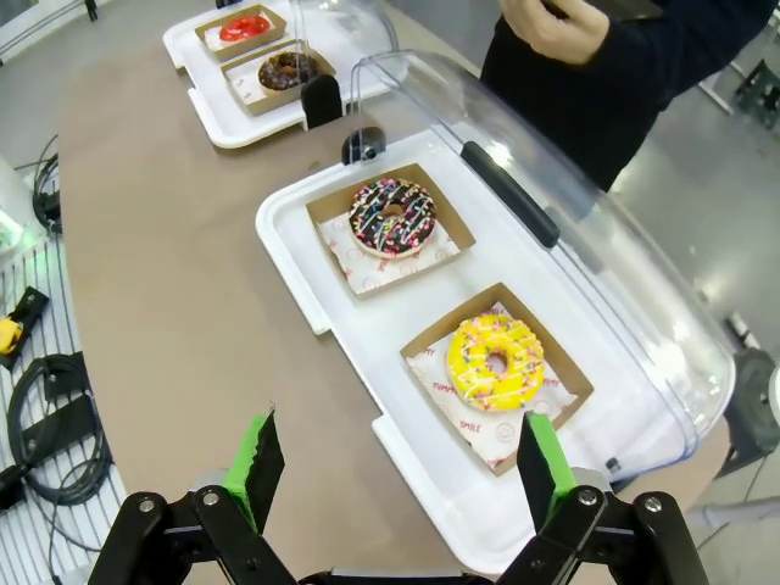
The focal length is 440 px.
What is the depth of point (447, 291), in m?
0.458
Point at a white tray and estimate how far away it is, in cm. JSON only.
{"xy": [478, 508], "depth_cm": 36.1}
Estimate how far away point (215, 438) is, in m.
0.390
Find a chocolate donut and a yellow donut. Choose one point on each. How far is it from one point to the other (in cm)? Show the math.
Chocolate donut: at (394, 210), depth ≈ 47.7 cm
Yellow donut: at (485, 335), depth ≈ 39.9 cm
Offset in the image plane ≈ 15.5 cm
Depth offset = 47.7 - 39.9 = 7.8 cm
Total distance = sqrt(offset in the image plane^2 + depth offset^2) = sqrt(15.5^2 + 7.8^2) = 17.4 cm
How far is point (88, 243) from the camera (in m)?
0.486
